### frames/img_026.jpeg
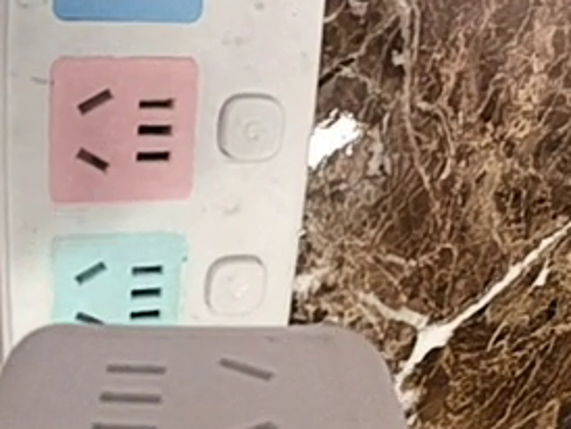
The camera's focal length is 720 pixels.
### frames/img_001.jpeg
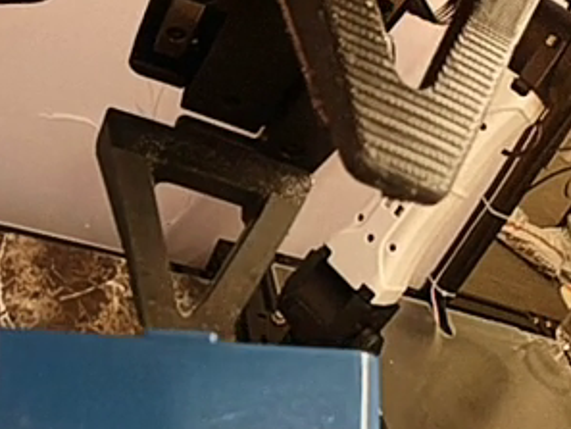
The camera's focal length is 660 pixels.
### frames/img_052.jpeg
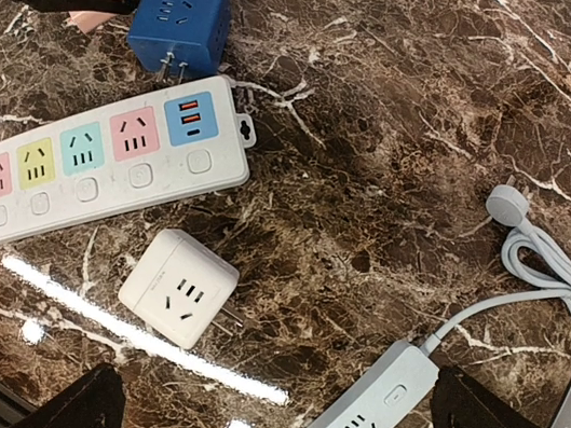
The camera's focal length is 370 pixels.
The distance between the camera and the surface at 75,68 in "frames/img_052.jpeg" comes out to 0.266 m.
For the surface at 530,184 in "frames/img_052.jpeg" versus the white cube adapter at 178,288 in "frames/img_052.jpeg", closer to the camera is the white cube adapter at 178,288 in "frames/img_052.jpeg".
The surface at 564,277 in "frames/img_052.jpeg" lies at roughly 0.267 m from the camera.
